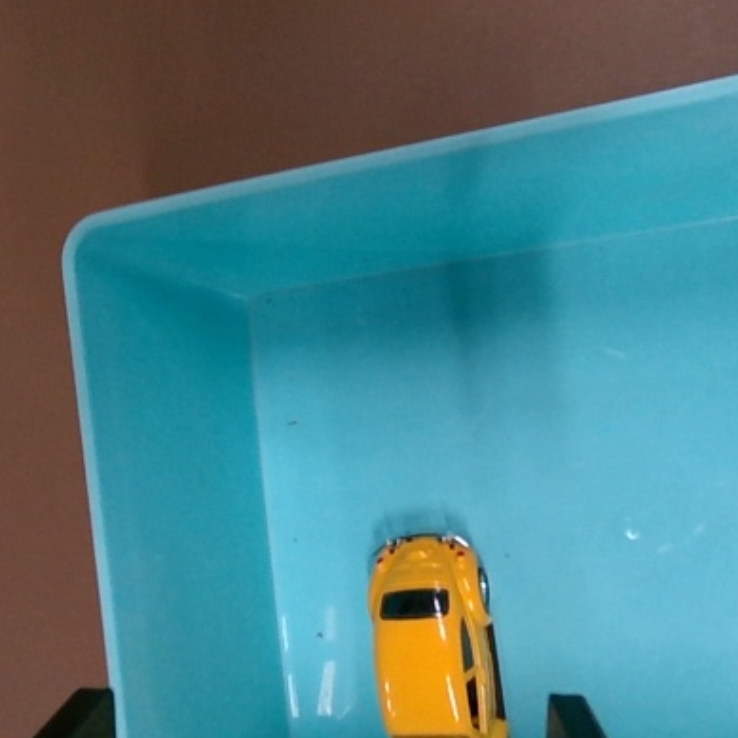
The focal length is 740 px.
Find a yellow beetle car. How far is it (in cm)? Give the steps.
Location: (429, 592)
Edges: (378, 681), (498, 664)
Span in pixels = sqrt((498 - 378)**2 + (681 - 664)**2) = 121 px
True span ~ 4.8 cm
Distance = focal length * true span / span in pixels = 740 * 4.8 / 121 = 29.4 cm
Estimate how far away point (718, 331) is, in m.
0.265
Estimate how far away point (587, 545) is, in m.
0.283
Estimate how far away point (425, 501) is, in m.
0.302
